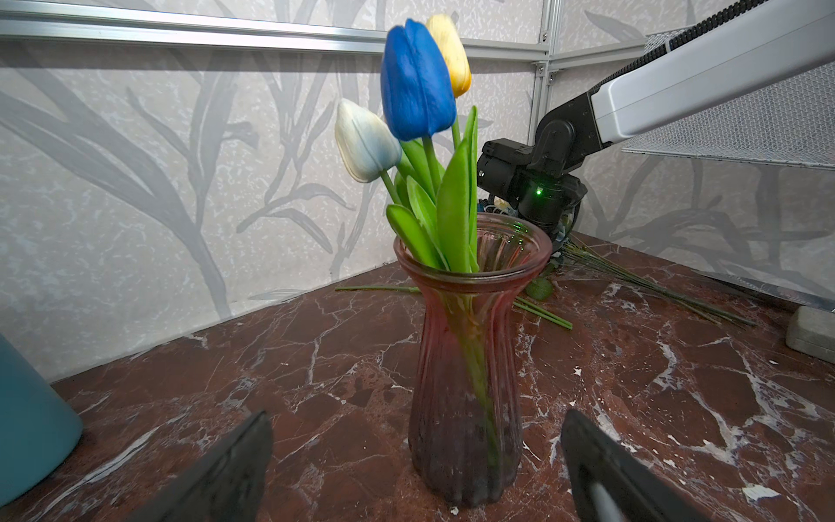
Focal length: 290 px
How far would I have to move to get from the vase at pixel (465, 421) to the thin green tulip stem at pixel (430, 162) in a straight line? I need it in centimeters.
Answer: 17.4 centimeters
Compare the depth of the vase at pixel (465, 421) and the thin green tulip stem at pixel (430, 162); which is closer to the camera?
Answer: The thin green tulip stem
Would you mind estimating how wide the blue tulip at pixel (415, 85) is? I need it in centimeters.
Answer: 2.8 centimeters
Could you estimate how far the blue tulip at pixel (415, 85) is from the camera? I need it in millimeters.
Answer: 112 millimeters
